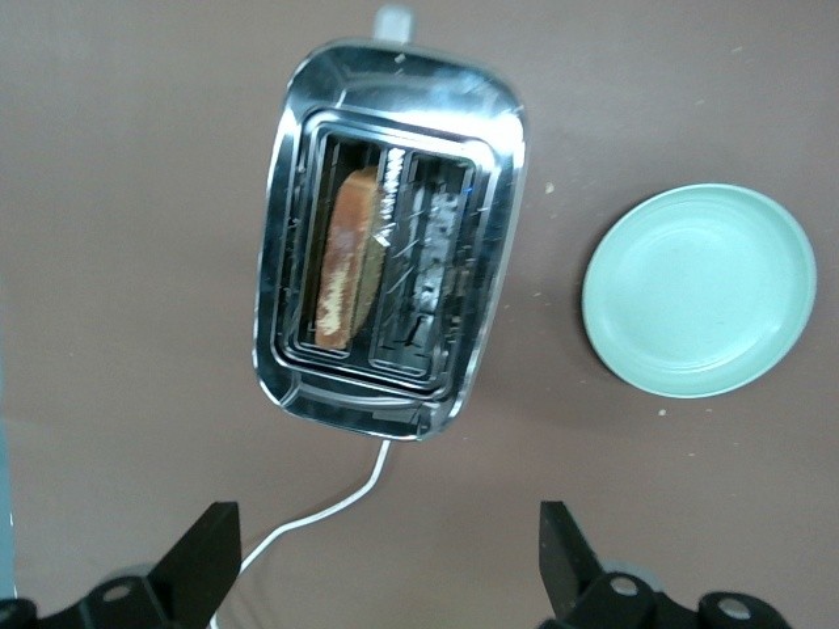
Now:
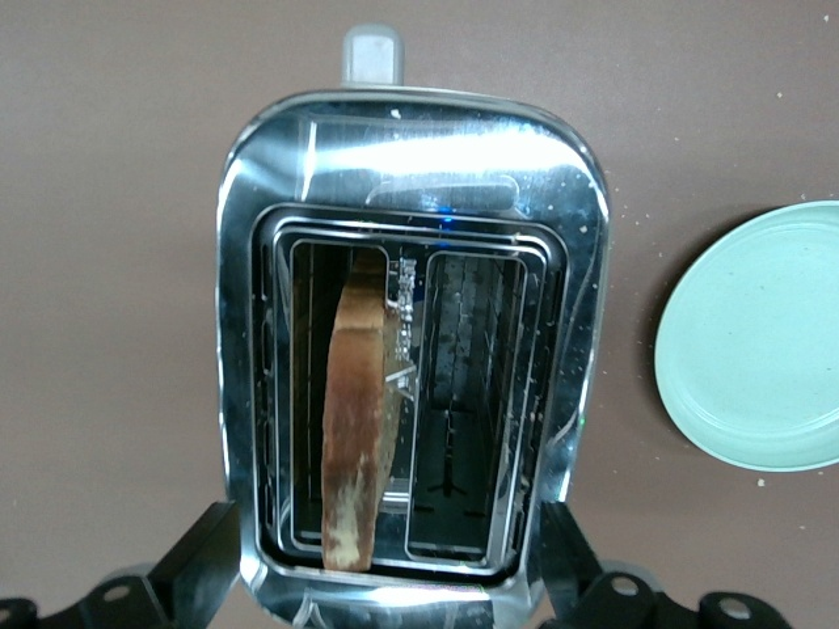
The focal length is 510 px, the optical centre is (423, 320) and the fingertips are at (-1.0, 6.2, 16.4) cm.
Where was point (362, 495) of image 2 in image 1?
[347, 279]
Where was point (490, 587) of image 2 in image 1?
[424, 395]
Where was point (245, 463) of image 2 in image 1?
[272, 280]
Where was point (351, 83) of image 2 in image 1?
[377, 39]
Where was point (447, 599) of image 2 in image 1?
[393, 399]
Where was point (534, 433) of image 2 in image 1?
[463, 283]
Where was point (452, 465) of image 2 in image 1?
[415, 334]
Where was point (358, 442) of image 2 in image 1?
[348, 243]
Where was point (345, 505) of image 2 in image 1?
[335, 283]
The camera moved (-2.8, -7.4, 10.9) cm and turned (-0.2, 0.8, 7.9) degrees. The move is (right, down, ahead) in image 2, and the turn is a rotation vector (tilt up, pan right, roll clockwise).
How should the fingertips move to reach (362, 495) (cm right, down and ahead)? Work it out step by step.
Same point in image 1: (347, 279)
Lens distortion: small
Without the rotation = (347, 279) rotated by (0.2, -0.8, -7.9) degrees = (335, 288)
Parallax in y = 288 − 495 = -207 px
Pixels from centre = 288 − 320 = -32 px
Depth = (focal length × move down − pixels from centre × move ahead) ÷ parallax = (510 × (-7.4) − (-32) × 10.9) ÷ (-207) = (-3774 − (-348.8)) ÷ (-207) = -3425.2 ÷ (-207) = 16.5 cm
Right of the camera = (x − centre x) × depth ÷ focal length = (362 − 423) × 16.5 ÷ 510 = -2.0 cm
Down from the camera = (y − centre y) × depth ÷ focal length = (495 − 320) × 16.5 ÷ 510 = 5.7 cm
From the fingertips = (right, down, depth) − fingertips = (-2.0, 5.7, 16.5) − (-1.0, 6.2, 16.4) = (-1.0, -0.5, 0.1) cm
Between the fingers? yes
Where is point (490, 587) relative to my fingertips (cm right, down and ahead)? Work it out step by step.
Same point in image 1: (424, 395)
Lens distortion: small
Without the rotation = (424, 395) rotated by (0.2, -0.8, -7.9) degrees = (427, 393)
Parallax in y = 393 − 587 = -194 px
Pixels from centre = 393 − 320 = 73 px
Depth = (focal length × move down − pixels from centre × move ahead) ÷ parallax = (510 × (-7.4) − 73 × 10.9) ÷ (-194) = (-3774 − 795.7) ÷ (-194) = -4569.7 ÷ (-194) = 23.6 cm
Right of the camera = (x − centre x) × depth ÷ focal length = (490 − 423) × 23.6 ÷ 510 = 3.1 cm
Down from the camera = (y − centre y) × depth ÷ focal length = (587 − 320) × 23.6 ÷ 510 = 12.4 cm
From the fingertips = (right, down, depth) − fingertips = (3.1, 12.4, 23.6) − (-1.0, 6.2, 16.4) = (4.1, 6.2, 7.2) cm
Between the fingers? no
